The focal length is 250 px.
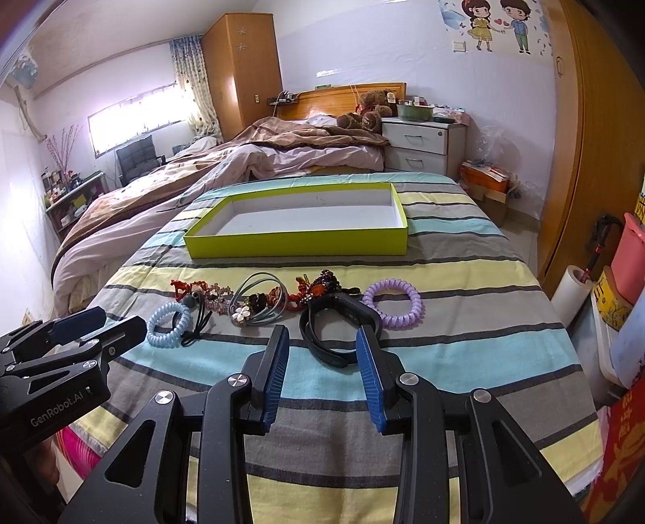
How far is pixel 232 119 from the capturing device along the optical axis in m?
2.198

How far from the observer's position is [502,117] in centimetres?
99.3

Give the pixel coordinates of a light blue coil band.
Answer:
(168, 325)

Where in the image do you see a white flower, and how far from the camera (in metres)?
(244, 313), 0.201 metres

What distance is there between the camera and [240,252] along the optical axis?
291 mm

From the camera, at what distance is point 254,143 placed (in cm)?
98.9

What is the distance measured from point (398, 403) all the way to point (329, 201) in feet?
1.165

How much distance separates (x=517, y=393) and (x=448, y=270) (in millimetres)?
146

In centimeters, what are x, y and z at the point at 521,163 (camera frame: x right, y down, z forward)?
(125.8, -67.0, 106.5)

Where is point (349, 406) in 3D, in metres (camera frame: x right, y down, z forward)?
(0.019, 0.086, 0.140)

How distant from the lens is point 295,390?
0.154 meters

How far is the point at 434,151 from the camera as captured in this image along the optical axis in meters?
1.096

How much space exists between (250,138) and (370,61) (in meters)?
1.239

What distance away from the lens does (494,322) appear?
17.2 cm

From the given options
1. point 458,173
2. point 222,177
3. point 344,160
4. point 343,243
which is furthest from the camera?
point 458,173

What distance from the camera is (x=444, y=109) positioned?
3.680ft

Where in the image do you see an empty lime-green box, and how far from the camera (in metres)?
[298,246], 0.274 metres

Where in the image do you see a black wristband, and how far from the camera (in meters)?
(339, 327), 0.197 meters

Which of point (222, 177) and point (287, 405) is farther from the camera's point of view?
point (222, 177)

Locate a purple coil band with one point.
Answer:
(393,302)

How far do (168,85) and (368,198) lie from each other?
3.190 m

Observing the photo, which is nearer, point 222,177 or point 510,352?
point 510,352
